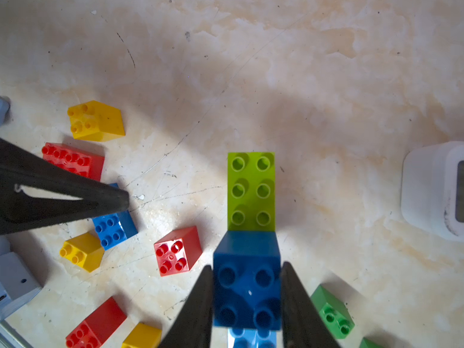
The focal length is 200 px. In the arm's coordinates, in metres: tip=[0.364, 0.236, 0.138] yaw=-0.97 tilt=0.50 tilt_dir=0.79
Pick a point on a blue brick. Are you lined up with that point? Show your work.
Blue brick: at (246, 254)
Going straight down, the gripper lands at: (242, 279)
Error right in the image ~ 0.003 m
Error up in the image ~ 0.013 m
Image right, in the arm's axes = (cos(yaw), sin(yaw)) = (cos(-0.97), sin(-0.97)) = (0.565, -0.825)
Image up, in the arm's axes = (-sin(yaw), cos(yaw)) = (0.825, 0.565)
Move = error right * image right + error up * image up = 0.003 * (0.565, -0.825) + 0.013 * (0.825, 0.565) = (0.012, 0.005) m
New position = tip + move = (0.364, 0.236) + (0.012, 0.005) = (0.376, 0.241) m
Distance to move = sqrt(0.012**2 + 0.005**2) = 0.013 m
Lined up (within 0.02 m)? 0.013 < 0.02, so yes
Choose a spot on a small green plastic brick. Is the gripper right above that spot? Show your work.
Small green plastic brick: at (252, 167)
Going straight down, the gripper lands at: (242, 279)
Error right in the image ~ 0.003 m
Error up in the image ~ 0.050 m
Image right, in the arm's axes = (cos(yaw), sin(yaw)) = (cos(-0.97), sin(-0.97)) = (0.565, -0.825)
Image up, in the arm's axes = (-sin(yaw), cos(yaw)) = (0.825, 0.565)
Move = error right * image right + error up * image up = 0.003 * (0.565, -0.825) + 0.050 * (0.825, 0.565) = (0.043, 0.026) m
New position = tip + move = (0.364, 0.236) + (0.043, 0.026) = (0.407, 0.262) m
Distance to move = sqrt(0.043**2 + 0.026**2) = 0.050 m
Lined up (within 0.02 m)? 0.050 >= 0.02, so no
